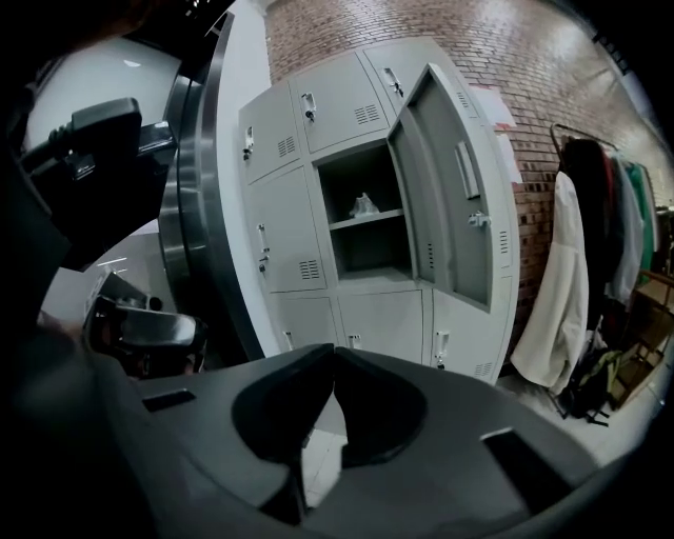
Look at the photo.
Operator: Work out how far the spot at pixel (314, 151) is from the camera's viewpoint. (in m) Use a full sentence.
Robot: The photo places the spot at pixel (314, 151) at a depth of 0.450 m.
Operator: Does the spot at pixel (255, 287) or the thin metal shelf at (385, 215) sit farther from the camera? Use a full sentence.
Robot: Between the spot at pixel (255, 287) and the thin metal shelf at (385, 215), the more distant from the lens is the spot at pixel (255, 287).
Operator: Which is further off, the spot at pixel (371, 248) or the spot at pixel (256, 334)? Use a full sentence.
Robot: Between the spot at pixel (371, 248) and the spot at pixel (256, 334), the object deeper in the scene is the spot at pixel (371, 248).
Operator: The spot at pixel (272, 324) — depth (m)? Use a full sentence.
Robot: As far as I can tell, the spot at pixel (272, 324) is 0.667 m from the camera.
